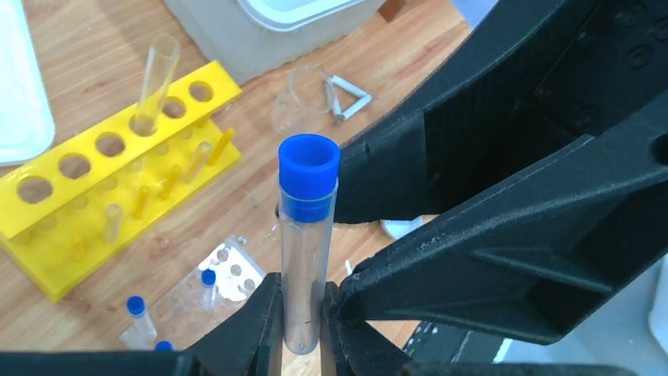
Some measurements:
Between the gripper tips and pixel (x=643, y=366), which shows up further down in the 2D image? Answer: Pixel (x=643, y=366).
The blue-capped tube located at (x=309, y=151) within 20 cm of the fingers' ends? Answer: Yes.
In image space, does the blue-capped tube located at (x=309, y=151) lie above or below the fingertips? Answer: Above.
